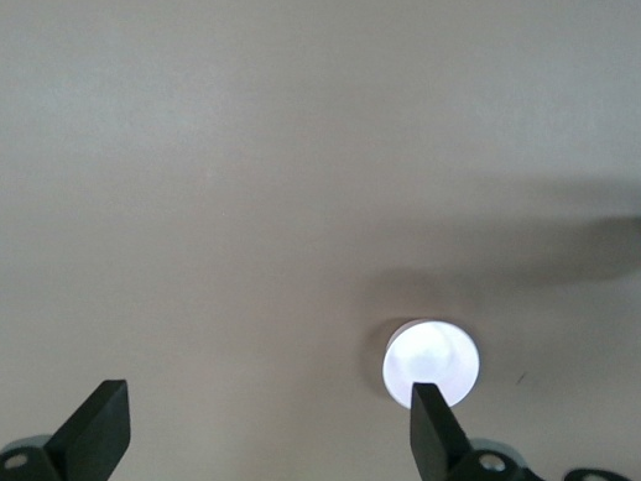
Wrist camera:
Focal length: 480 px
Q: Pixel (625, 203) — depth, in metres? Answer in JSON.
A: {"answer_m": 0.601}
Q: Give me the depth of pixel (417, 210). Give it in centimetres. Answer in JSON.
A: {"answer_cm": 59.5}
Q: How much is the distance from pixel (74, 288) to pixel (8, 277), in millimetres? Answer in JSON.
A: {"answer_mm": 87}
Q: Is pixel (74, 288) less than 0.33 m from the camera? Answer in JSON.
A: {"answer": false}
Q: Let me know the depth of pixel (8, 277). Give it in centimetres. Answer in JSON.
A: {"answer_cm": 59.0}
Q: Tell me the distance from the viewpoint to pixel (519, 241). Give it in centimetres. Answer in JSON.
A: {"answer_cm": 60.5}
